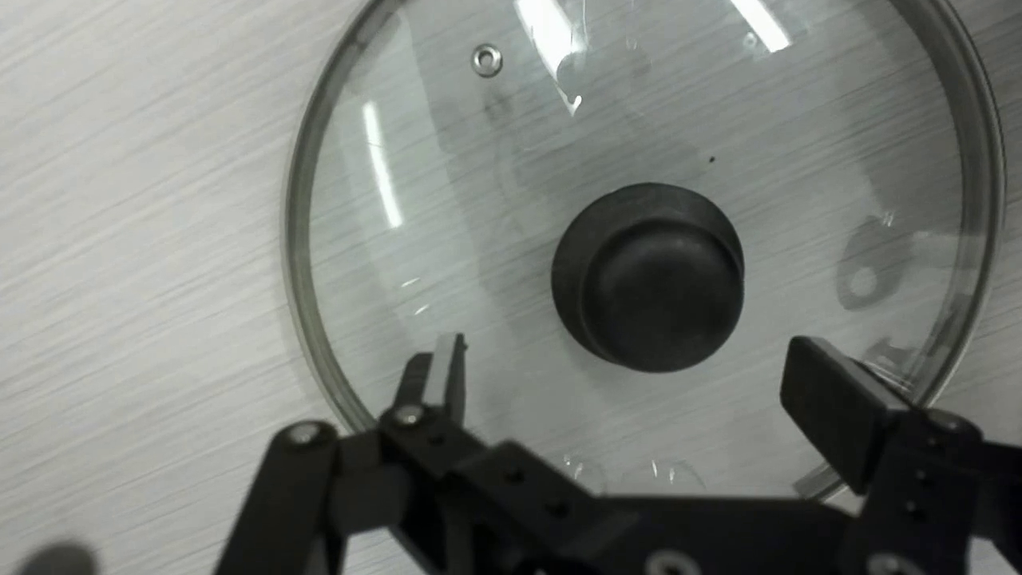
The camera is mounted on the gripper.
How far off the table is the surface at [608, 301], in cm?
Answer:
It's 6.5 centimetres up.
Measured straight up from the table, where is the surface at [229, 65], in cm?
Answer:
It's 0.0 centimetres up.
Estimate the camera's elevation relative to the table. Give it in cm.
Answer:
The camera is at 21.7 centimetres.
